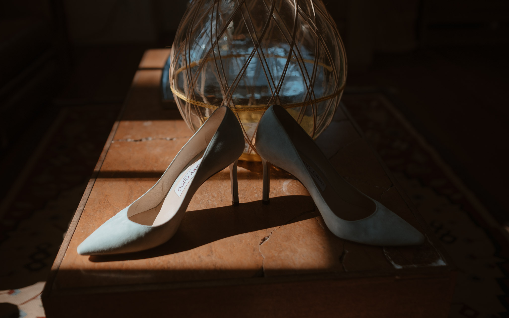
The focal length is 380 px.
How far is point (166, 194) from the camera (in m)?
0.587
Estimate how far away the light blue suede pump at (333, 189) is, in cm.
60.7
